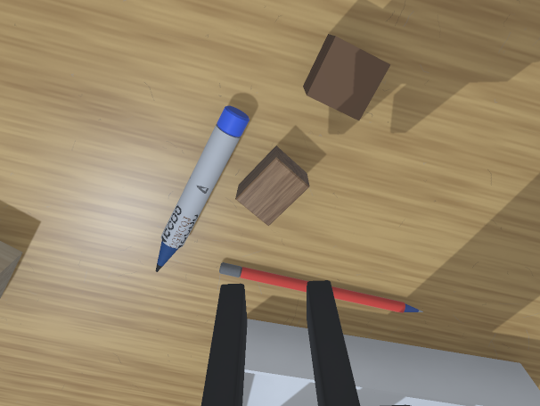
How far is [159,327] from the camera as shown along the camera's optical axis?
28.4cm

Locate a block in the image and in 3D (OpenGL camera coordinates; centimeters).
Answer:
(272, 186), at (0.1, 0.9, -21.3)

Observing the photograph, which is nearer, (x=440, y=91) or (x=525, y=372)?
(x=440, y=91)

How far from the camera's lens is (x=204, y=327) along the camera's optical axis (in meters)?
0.283

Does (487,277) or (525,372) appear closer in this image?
(487,277)

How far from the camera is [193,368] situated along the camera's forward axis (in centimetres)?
30.1

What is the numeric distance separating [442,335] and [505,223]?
9.5cm

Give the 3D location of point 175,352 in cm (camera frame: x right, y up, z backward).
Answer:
(-7.1, -11.1, -29.4)

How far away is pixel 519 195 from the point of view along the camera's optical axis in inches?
9.34

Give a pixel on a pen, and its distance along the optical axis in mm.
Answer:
(301, 286), 259 mm

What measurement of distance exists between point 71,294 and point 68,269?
0.068 feet

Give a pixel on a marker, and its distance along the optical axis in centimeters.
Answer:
[202,181], 22.0 centimeters

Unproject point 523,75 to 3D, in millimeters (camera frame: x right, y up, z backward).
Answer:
(135, 68, -208)

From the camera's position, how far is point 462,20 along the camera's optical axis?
19.7cm

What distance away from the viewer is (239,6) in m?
0.196

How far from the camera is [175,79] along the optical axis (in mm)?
211

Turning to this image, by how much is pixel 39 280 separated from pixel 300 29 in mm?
232

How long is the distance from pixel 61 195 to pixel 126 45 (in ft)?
0.329

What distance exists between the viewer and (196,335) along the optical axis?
0.942 feet
